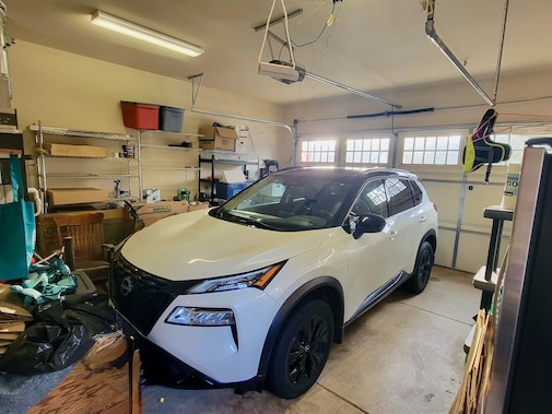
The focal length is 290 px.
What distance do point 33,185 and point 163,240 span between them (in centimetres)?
300

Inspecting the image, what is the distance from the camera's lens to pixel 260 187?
2798 millimetres

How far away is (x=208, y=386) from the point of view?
147 cm

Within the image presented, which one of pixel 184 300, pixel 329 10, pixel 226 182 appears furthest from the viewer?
pixel 226 182

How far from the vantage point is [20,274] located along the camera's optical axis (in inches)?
55.6

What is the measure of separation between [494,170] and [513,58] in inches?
59.7

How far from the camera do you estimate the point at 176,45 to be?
10.5 ft

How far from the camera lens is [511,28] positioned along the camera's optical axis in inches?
112

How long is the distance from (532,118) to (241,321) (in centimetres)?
487

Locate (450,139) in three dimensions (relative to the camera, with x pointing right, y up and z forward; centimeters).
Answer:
(278, 109, 487)

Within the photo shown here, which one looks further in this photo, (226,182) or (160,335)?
(226,182)

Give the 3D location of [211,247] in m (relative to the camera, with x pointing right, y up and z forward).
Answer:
(-0.39, -0.24, 1.73)

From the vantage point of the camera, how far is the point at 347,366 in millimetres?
2234

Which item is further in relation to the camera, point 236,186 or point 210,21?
point 236,186

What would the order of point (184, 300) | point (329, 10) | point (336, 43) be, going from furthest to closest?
point (336, 43) > point (329, 10) > point (184, 300)

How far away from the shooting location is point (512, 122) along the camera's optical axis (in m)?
4.35

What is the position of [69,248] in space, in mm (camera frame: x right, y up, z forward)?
(-1816, -364, 2444)

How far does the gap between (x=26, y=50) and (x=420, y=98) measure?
5704 mm

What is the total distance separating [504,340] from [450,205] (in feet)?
15.8

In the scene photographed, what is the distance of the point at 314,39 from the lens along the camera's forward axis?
3.13 meters

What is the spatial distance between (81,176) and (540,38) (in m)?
5.54

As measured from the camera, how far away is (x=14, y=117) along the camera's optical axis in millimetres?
2431
